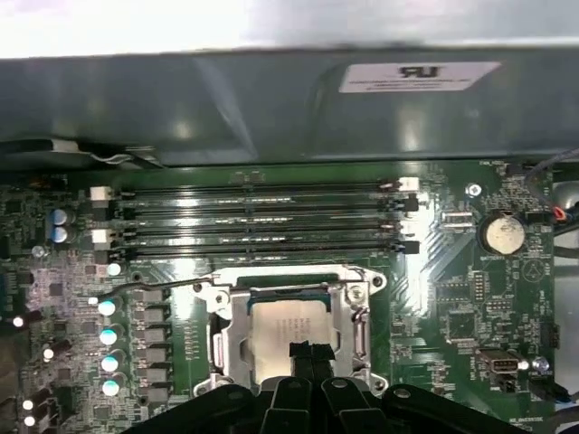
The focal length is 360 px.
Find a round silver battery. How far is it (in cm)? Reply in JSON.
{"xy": [499, 233], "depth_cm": 18.6}
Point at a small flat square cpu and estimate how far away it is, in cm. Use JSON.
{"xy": [276, 326], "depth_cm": 18.3}
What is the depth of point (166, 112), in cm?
10.5
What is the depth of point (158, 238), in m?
0.19
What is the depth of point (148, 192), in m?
0.19
